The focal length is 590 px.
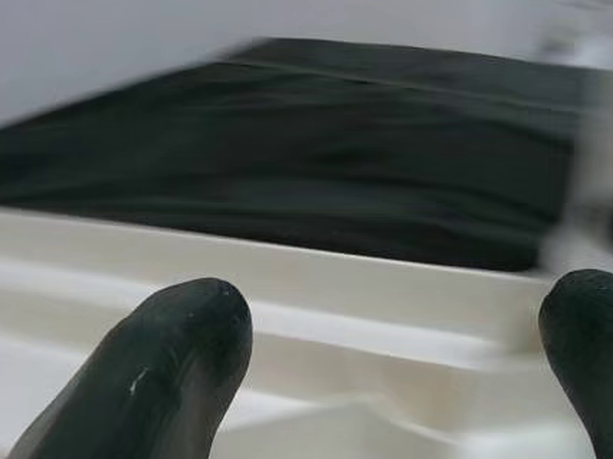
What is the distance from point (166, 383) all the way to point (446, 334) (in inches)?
6.21

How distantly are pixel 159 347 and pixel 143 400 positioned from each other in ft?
0.033

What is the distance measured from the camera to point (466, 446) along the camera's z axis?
0.561 feet

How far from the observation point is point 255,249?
0.238 m

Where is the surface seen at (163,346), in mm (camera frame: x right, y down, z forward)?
(-18, 14, 73)

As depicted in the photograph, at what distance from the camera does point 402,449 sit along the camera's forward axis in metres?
0.171

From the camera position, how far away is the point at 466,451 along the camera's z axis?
170 millimetres

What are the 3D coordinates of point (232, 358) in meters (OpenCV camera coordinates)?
(-0.012, 0.020, 0.093)

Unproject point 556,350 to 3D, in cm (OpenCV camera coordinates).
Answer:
(4.1, 2.0, 9.2)

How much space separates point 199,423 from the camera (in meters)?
0.077

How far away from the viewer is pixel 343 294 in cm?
22.5

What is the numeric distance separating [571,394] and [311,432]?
108 millimetres

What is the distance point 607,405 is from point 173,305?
0.062 m

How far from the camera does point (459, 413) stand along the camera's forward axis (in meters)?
0.178

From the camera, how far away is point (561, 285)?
0.093 m

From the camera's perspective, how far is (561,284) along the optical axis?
0.093 meters
